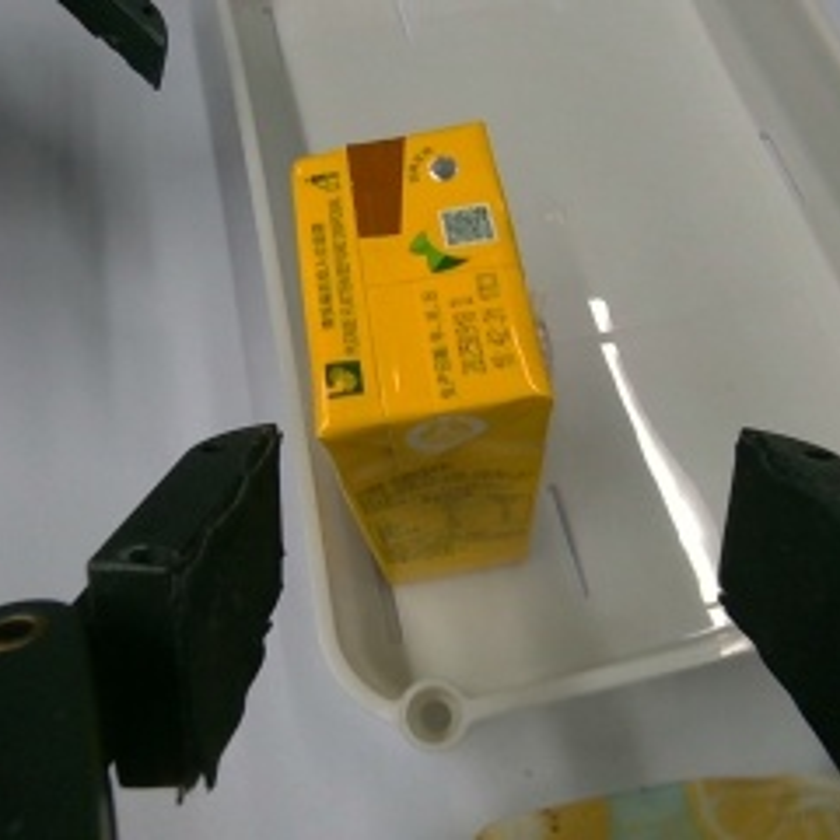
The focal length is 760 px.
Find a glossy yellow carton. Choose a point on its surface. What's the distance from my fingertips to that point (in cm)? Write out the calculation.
Where the fingertips would meet: at (488, 478), depth ≈ 11.2 cm
Glossy yellow carton: at (432, 393), depth ≈ 12.8 cm
Forward = object depth - fingertip depth = 12.8 - 11.2 = 1.6 cm
Right of the fingertips ≈ -0.8 cm
Down from the fingertips ≈ -1.3 cm
Distance = √(forward² + right² + down²) = √(1.6² + (-0.8)² + (-1.3)²) = 2.2 cm
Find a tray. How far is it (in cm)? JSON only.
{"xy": [768, 295], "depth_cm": 25.4}
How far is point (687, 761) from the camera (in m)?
0.199
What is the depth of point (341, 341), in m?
0.133
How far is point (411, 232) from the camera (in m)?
0.143
